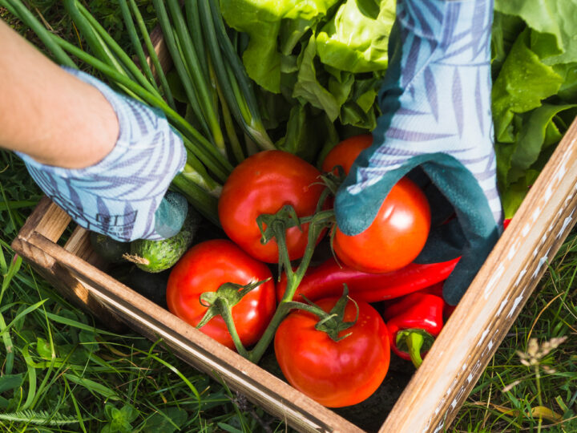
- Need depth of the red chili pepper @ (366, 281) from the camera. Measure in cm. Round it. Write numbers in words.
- sixty-one centimetres
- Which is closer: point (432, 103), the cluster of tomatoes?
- point (432, 103)
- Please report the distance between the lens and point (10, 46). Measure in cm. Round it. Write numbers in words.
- forty-one centimetres
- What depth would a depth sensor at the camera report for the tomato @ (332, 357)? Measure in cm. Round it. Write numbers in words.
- fifty-six centimetres
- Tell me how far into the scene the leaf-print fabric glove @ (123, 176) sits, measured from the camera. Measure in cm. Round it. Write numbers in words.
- fifty centimetres
